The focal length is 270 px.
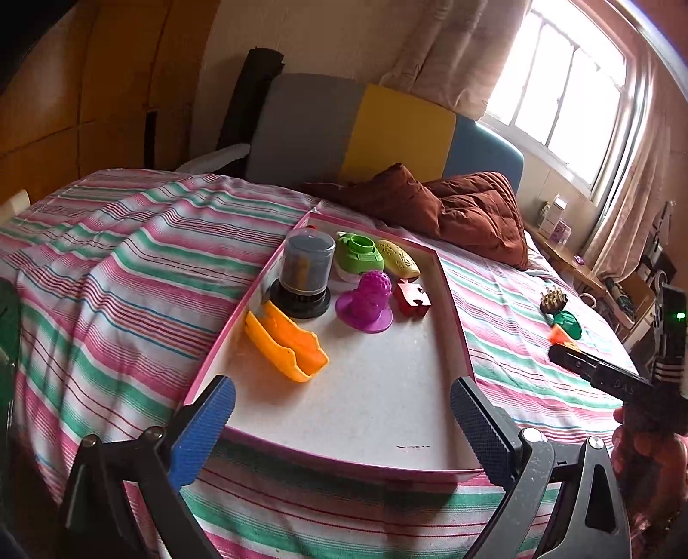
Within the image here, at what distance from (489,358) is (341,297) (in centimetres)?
17.7

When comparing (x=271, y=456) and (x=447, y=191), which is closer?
(x=271, y=456)

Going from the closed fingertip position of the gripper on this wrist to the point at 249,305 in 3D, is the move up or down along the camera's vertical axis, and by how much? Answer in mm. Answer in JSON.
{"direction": "up", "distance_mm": 31}

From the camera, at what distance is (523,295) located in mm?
426

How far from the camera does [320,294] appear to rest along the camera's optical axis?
234 millimetres

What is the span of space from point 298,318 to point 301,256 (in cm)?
5.7

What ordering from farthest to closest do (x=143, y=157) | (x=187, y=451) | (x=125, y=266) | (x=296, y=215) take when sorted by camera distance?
(x=143, y=157), (x=296, y=215), (x=125, y=266), (x=187, y=451)

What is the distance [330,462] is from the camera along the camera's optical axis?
0.121 meters

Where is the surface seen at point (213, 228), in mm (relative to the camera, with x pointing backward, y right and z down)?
(-321, -175, -99)

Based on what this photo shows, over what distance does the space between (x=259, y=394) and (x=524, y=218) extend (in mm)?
1592

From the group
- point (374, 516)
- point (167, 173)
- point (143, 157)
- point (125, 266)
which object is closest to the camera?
point (374, 516)

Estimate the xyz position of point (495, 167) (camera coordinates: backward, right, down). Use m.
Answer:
(-0.855, 0.634, -0.549)

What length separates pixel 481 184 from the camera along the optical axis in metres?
0.630

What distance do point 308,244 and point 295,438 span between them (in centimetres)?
14.5

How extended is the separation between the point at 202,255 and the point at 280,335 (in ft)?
0.537

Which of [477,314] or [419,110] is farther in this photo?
[419,110]

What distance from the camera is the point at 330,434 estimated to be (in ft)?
0.519

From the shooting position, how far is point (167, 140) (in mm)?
873

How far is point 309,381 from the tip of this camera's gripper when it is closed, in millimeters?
65

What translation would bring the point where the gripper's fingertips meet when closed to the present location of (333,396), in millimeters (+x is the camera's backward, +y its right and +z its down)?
(-51, -6, 34)

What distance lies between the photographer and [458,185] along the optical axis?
652 mm

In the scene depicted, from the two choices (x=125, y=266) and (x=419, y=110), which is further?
(x=419, y=110)

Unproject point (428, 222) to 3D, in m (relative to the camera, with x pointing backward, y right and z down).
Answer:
(-0.449, 0.158, -0.142)

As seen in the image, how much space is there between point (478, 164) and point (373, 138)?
436 mm

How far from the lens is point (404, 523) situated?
118mm

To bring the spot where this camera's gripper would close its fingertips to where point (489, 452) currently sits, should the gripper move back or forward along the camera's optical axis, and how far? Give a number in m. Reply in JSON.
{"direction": "back", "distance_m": 0.061}

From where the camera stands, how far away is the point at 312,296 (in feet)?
0.745
